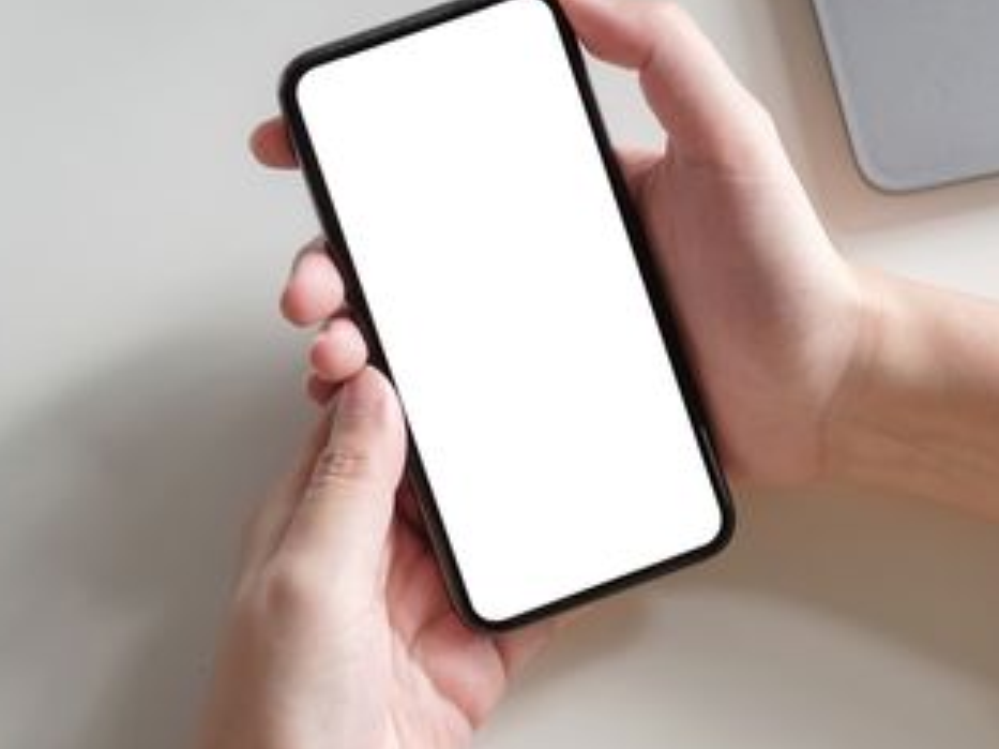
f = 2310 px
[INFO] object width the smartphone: 2.7 inches
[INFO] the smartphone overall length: 5.5 inches
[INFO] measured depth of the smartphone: 21.3 inches
